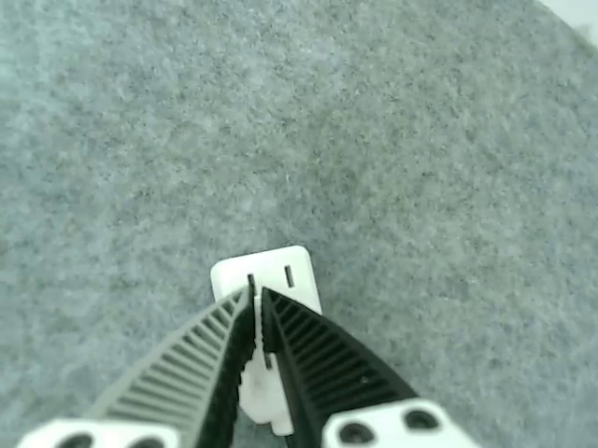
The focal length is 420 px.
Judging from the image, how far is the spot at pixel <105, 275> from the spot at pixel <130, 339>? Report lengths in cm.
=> 2.1 cm
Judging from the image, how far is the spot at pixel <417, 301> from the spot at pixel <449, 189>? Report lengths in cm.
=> 5.4 cm
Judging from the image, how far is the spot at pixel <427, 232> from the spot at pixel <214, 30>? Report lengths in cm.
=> 11.9 cm
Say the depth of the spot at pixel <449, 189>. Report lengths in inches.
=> 7.4 in
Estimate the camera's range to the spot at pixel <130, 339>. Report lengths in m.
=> 0.132 m
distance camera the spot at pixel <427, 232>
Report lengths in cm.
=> 18.0 cm
